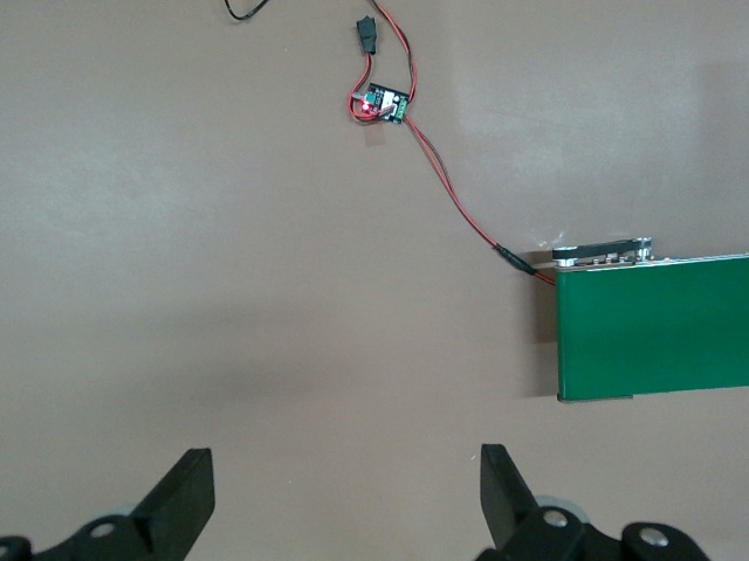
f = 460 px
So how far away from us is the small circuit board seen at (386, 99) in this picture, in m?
Estimated at 0.527m.
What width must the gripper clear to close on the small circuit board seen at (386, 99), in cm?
My estimate is 3.4cm.
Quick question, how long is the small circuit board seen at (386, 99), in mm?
Roughly 50mm at its longest.
